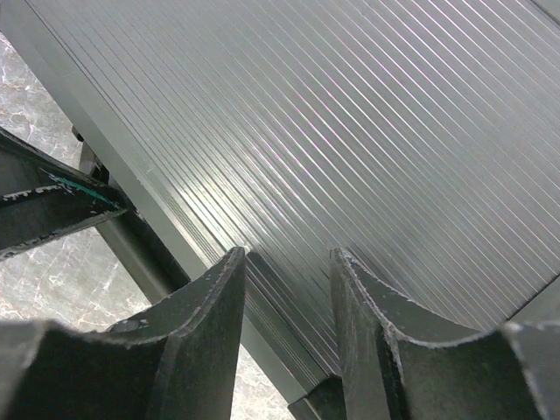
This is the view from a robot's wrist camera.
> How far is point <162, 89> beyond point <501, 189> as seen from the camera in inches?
1.1 inches.
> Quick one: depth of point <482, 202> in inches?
5.7 inches.
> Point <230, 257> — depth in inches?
5.0 inches.
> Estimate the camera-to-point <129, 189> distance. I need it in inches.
6.6 inches.
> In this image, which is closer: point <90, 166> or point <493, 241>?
Point <493, 241>.
